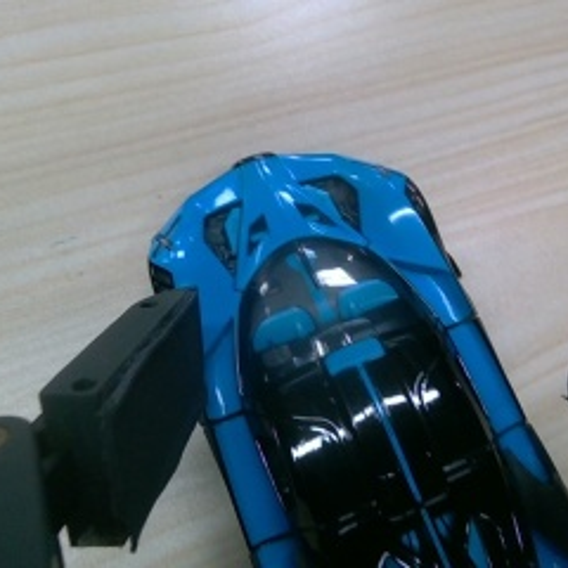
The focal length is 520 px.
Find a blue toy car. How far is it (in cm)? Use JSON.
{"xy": [389, 469], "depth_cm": 8.1}
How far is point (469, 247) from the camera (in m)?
0.150
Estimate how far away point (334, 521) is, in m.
0.079
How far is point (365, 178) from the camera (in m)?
0.115
